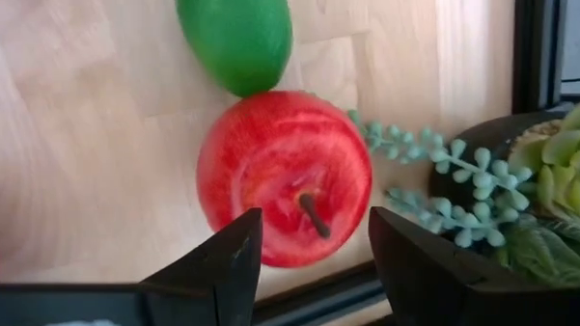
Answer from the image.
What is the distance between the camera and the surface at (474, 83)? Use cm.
Roughly 21.8 cm.

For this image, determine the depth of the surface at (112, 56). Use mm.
Its depth is about 151 mm.

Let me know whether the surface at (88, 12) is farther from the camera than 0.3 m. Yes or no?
no

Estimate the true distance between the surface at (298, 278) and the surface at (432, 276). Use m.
Close to 0.152 m.

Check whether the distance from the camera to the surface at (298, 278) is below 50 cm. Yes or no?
yes

